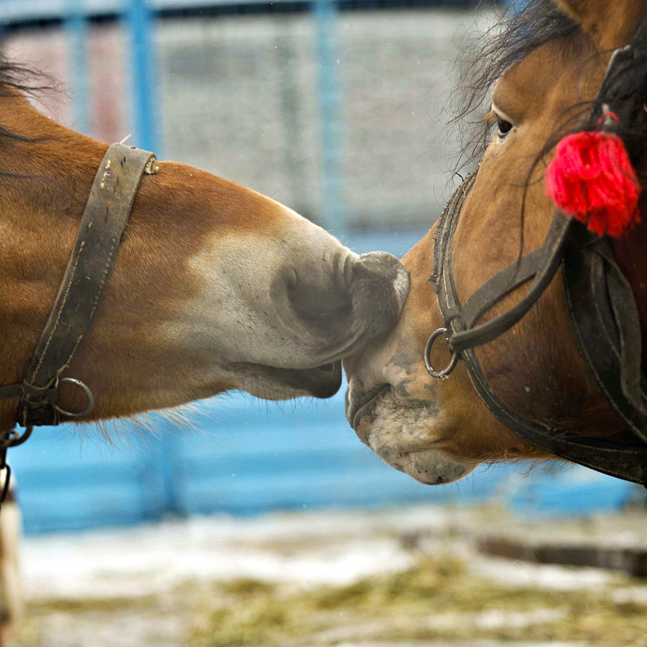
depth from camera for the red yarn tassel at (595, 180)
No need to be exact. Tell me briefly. 102 centimeters or so.
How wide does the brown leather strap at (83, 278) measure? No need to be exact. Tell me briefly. Probably around 4 centimeters.
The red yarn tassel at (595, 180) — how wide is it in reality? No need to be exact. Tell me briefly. 9 centimeters, roughly.
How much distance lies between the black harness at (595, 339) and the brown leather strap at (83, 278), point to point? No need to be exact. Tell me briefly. About 47 centimeters apart.
